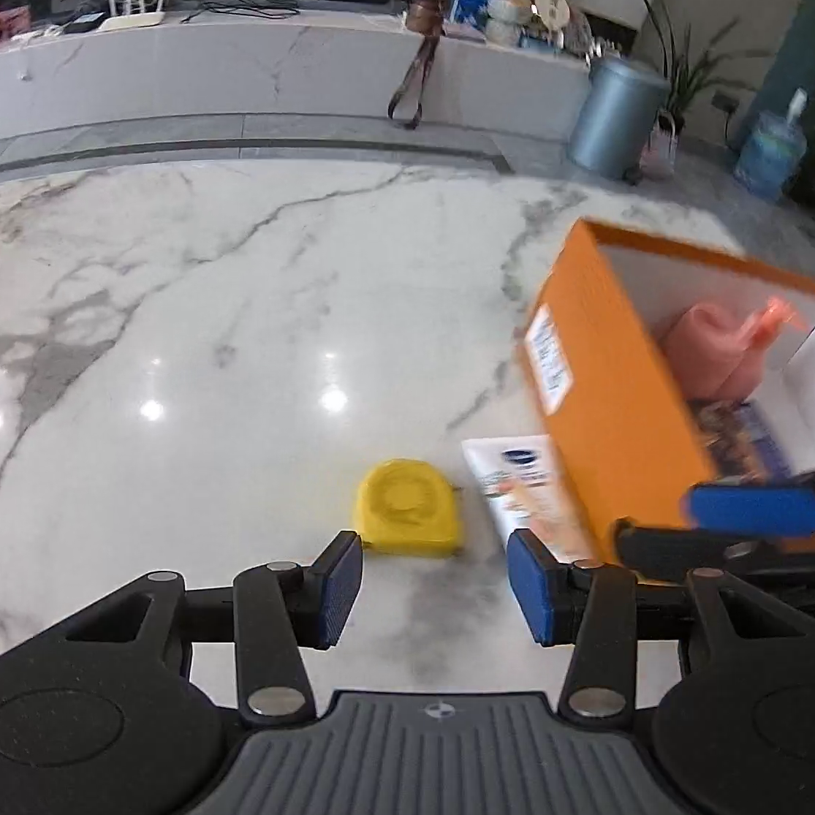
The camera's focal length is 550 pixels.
Pushing the orange box near (612,392) from its right side in the image, would it travel toward the edge or the middle of the photo? the middle
Suppose the photo fades out column by column, beginning on the right. Is the orange box near (612,392) gone before the middle of the picture? yes
If a claw at its widest opening fit the yellow tape measure with no room to spare, could it pick up the grey bin near (620,115)? no
To slide the grey bin near (620,115) away from the centre of the photo, which side of it should I push, left or right? left
